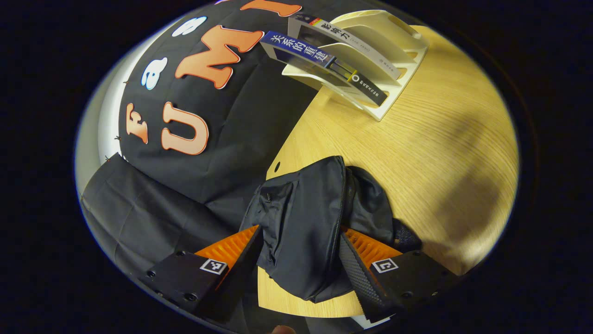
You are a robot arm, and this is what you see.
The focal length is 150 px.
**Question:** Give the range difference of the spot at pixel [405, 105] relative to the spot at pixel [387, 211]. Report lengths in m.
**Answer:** 0.038m.

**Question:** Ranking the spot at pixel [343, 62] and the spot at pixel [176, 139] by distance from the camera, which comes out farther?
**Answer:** The spot at pixel [176, 139].

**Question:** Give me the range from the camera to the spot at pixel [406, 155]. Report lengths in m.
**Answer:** 0.152m.

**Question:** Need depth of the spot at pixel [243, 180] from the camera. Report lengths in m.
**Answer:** 0.930m.

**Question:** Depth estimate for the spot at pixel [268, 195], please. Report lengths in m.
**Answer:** 0.409m.

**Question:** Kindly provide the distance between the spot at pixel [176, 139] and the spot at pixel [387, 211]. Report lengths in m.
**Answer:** 0.978m.

